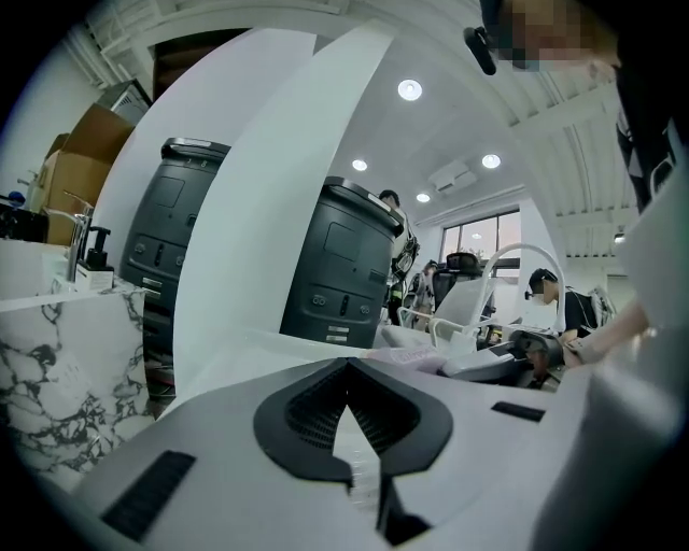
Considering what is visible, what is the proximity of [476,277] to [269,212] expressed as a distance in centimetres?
143.7

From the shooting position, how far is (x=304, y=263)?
58.4 cm

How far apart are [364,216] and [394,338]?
2.145ft

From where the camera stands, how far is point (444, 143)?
3.383 metres

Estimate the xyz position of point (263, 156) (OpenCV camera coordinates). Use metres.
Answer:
(-0.160, -0.240, 0.258)

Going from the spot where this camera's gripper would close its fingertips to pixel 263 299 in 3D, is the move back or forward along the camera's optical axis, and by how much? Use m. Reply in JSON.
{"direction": "forward", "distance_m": 0.159}

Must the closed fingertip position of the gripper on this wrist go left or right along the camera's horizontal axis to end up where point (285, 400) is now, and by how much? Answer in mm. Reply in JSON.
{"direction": "left", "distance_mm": 33}

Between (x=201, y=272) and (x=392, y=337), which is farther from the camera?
(x=392, y=337)

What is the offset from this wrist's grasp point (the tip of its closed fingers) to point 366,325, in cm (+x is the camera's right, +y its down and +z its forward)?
(9.8, 17.6, 63.0)

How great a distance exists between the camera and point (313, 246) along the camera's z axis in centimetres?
59.7

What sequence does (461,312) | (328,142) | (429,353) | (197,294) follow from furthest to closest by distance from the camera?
(461,312)
(328,142)
(197,294)
(429,353)

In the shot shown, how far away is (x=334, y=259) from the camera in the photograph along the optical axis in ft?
2.078

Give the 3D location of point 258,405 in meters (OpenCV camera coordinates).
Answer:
(-0.035, 0.053, 0.052)

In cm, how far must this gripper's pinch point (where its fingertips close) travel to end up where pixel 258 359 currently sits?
18.0

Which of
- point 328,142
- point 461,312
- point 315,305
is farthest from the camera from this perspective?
point 461,312

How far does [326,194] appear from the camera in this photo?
610 millimetres

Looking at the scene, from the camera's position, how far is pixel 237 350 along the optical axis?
209 mm

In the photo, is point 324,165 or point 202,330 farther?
point 324,165

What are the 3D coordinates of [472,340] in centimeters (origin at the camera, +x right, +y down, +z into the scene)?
(28.5, 14.2, 29.1)

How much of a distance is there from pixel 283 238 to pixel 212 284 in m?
0.154

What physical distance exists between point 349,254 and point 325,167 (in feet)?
1.302

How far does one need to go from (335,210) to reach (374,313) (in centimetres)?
50.1

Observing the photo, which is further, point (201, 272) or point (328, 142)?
point (328, 142)

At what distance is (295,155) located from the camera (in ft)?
0.905

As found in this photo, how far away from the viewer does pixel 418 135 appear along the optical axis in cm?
338.5

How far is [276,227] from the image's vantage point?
10.73 inches

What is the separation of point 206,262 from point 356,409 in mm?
316
